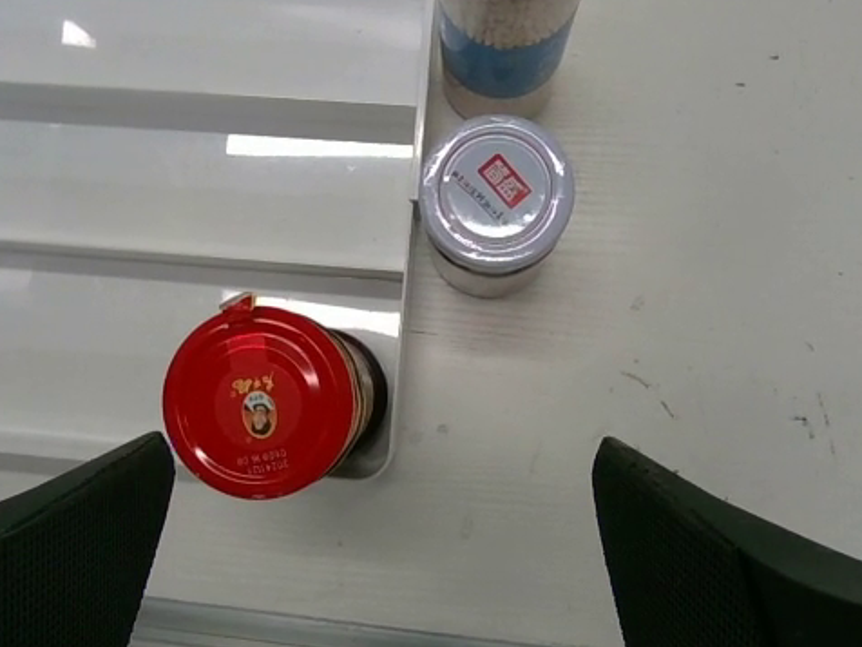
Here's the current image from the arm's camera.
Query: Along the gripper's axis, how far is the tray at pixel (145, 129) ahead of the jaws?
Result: 262 mm
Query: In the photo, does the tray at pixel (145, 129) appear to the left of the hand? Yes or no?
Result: yes
